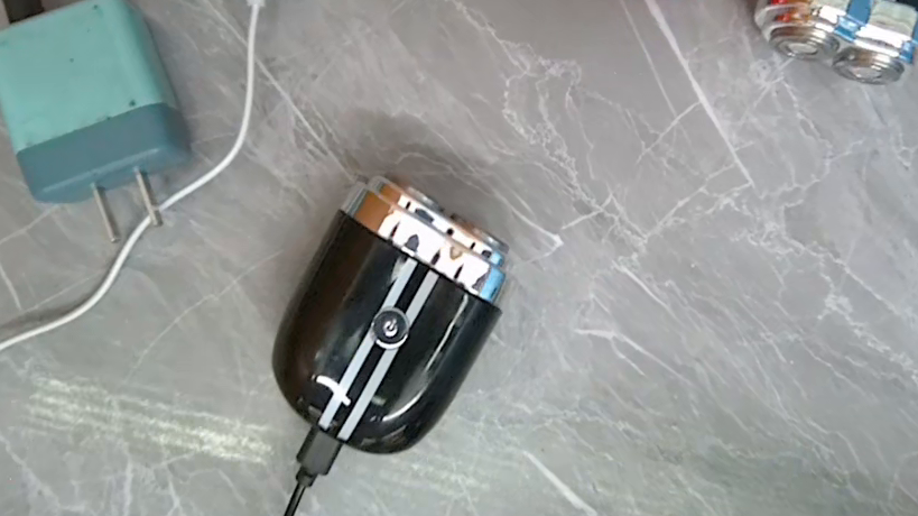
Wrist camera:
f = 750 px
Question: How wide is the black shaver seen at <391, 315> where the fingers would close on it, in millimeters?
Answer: I'd put it at 53mm.

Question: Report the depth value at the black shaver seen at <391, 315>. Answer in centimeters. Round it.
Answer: I'd estimate 21cm.

